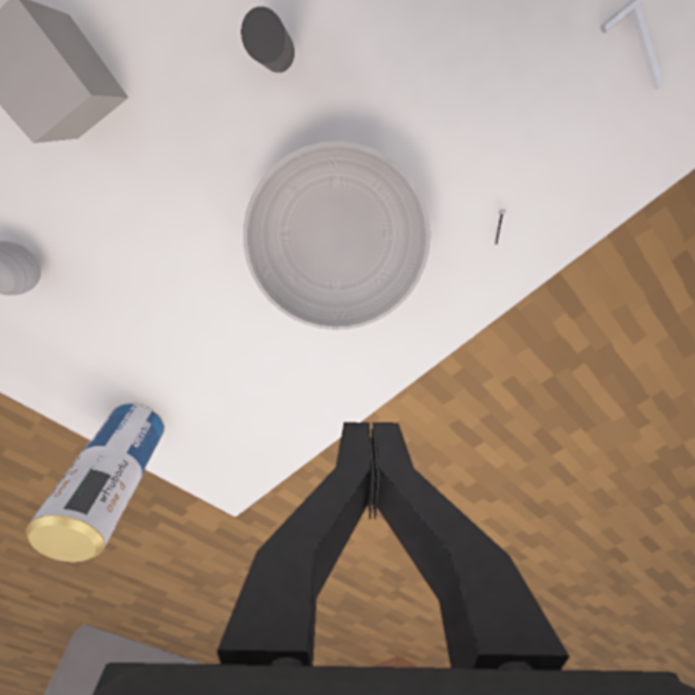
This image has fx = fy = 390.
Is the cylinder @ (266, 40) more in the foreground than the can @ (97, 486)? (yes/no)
yes
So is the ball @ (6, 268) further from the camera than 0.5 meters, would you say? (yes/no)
no
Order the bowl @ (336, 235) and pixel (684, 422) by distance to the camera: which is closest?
the bowl @ (336, 235)
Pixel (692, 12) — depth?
0.245 meters
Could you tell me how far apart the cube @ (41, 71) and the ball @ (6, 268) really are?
0.136 meters
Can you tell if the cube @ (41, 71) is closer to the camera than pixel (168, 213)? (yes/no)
yes
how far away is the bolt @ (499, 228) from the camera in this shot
0.302 meters
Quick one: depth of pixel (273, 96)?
0.258 meters
